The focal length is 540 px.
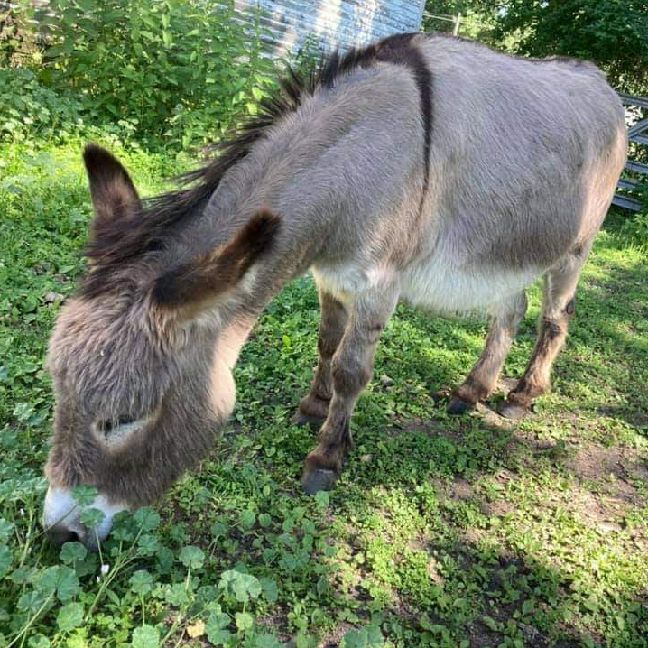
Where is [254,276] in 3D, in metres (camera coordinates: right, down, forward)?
(-0.26, -0.18, 2.03)

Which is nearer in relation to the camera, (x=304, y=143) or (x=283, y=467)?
(x=304, y=143)

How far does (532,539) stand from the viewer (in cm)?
277

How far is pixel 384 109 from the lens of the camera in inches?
94.3

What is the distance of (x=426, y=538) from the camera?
2682mm

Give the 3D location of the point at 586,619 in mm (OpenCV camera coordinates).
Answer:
(1159, 1307, 2396)

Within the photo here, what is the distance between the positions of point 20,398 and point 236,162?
174 cm

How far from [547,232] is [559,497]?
1.55m

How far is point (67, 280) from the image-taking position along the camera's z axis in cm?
403

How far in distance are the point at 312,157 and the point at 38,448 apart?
6.06 feet

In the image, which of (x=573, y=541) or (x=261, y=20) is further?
(x=261, y=20)

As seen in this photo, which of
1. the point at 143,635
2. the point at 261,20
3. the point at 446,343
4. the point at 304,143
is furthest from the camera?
the point at 261,20

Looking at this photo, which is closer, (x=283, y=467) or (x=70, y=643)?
(x=70, y=643)

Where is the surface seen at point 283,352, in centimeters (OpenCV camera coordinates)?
(-29, 20, 388)

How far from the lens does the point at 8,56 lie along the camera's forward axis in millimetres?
7141

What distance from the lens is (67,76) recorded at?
21.6 feet

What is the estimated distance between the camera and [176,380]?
1.92 meters

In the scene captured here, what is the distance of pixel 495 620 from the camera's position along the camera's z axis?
7.63 ft

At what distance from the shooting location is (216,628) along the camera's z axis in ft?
5.54

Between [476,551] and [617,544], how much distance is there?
0.81 meters

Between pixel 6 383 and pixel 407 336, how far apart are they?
2818 millimetres

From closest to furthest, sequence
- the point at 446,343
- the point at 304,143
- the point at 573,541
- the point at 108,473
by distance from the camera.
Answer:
the point at 108,473 < the point at 304,143 < the point at 573,541 < the point at 446,343

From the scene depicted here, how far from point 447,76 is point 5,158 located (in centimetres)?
465
